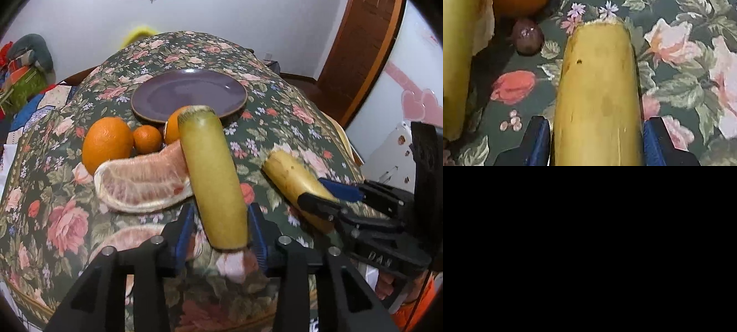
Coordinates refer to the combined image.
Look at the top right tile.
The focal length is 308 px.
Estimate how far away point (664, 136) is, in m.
0.103
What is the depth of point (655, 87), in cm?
15.2
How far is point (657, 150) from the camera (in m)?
0.096
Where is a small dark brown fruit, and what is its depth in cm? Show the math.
Location: (527, 36)
Opposite edges: (512, 43), (541, 30)
Span in the image = sqrt((541 - 512)**2 + (43 - 30)**2) = 32 px
True span ~ 2.0 cm
Depth = focal length * true span / span in the image = 308 * 2.0 / 32 = 19.2 cm
